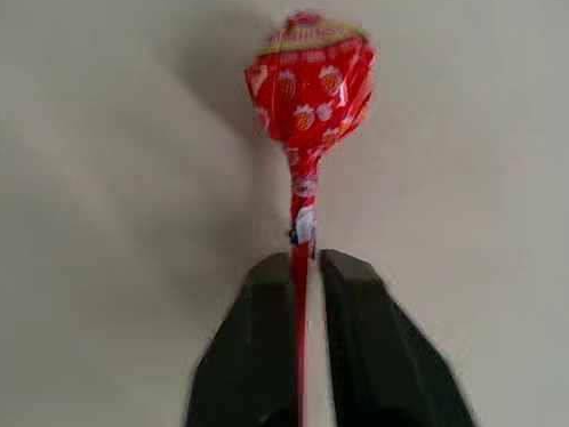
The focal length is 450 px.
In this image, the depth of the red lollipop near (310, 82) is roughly 3.6 in.
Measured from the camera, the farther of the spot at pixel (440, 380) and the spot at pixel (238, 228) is the spot at pixel (238, 228).
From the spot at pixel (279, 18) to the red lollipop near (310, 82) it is 0.9 in.
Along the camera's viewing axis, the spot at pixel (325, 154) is 4.1 in out.
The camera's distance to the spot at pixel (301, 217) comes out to 3.8 in.
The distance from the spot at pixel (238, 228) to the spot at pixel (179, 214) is 0.5 in.
